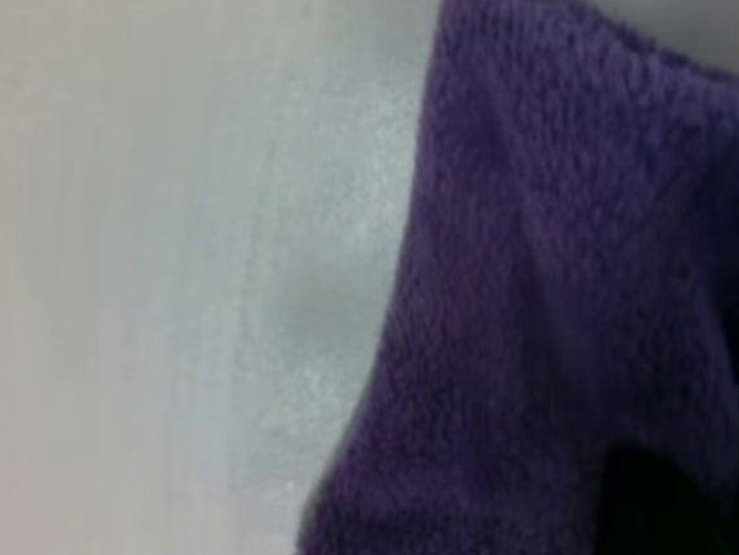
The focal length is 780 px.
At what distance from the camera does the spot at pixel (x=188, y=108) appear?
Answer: 11.7 cm
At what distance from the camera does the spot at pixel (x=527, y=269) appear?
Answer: 11.6 cm
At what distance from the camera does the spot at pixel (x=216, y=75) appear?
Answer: 11.6 cm
